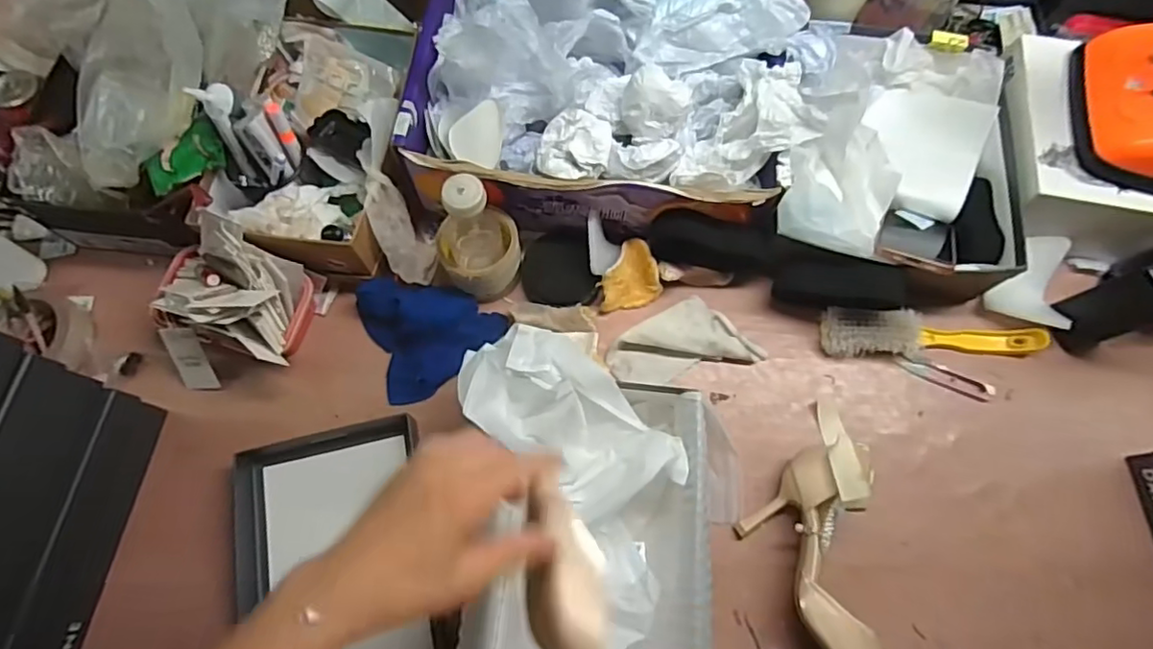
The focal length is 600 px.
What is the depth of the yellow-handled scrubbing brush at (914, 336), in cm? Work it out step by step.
Opposite edges: (819, 333), (1048, 333)
Physical size parallel to the image plane ~ 25.4 cm
Size in the image = 1048 - 819 = 229 px
Depth = focal length * physical size / size in the image = 600 * 25.4 / 229 = 66.6 cm
